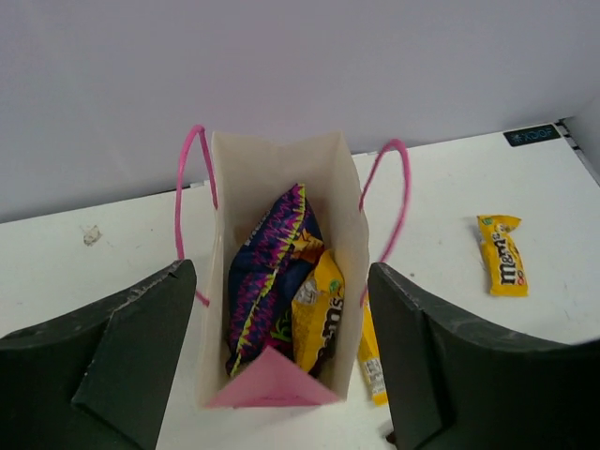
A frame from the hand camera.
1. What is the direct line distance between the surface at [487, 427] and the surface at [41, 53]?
It's about 0.443 metres.
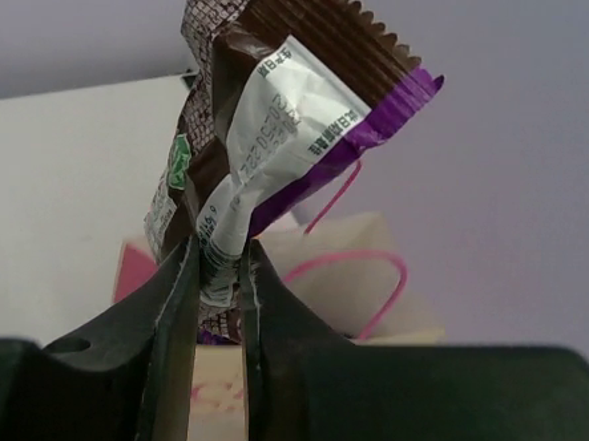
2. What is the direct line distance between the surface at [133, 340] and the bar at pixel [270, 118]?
It's about 0.053 metres.
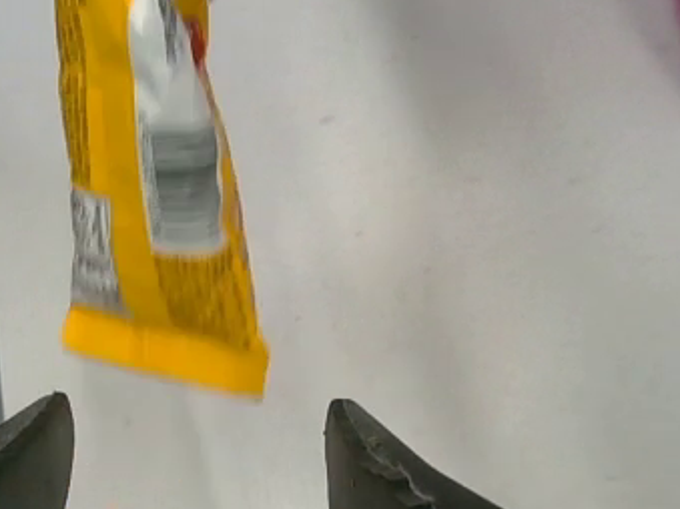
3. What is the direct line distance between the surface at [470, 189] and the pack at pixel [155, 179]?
It's about 0.211 metres.
